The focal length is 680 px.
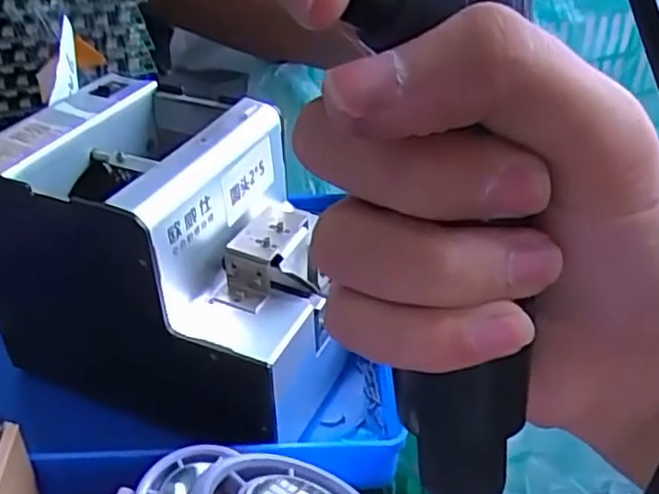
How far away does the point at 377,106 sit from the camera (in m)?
0.114

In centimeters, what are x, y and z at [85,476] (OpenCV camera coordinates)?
(-11.8, 11.1, 33.1)

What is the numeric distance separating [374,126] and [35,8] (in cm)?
44.3

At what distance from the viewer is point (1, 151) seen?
0.339 meters

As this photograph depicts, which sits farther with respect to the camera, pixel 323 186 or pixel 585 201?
pixel 323 186

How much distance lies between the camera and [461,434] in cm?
14.7

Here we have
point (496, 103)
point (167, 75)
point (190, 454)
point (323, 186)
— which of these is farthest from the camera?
point (167, 75)

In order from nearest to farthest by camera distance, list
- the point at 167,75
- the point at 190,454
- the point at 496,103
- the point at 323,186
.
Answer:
the point at 496,103, the point at 190,454, the point at 323,186, the point at 167,75

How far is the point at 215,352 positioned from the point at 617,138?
9.15 inches

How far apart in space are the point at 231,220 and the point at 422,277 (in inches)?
9.32

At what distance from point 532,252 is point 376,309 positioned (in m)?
0.033

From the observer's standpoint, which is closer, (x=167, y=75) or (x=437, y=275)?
(x=437, y=275)

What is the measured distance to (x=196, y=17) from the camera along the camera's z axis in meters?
0.689

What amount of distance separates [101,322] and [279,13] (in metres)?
0.424

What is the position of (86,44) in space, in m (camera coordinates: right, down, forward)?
(-0.177, -0.148, 0.498)

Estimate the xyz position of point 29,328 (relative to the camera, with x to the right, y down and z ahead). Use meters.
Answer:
(-0.167, 0.045, 0.380)

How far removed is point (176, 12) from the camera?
69.3 centimetres

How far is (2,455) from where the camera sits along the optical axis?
299mm

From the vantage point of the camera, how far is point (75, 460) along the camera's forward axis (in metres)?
0.324

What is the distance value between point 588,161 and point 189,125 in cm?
31.8

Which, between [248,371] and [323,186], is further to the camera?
[323,186]

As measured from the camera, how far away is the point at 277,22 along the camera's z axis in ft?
2.205

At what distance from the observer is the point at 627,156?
0.126 m
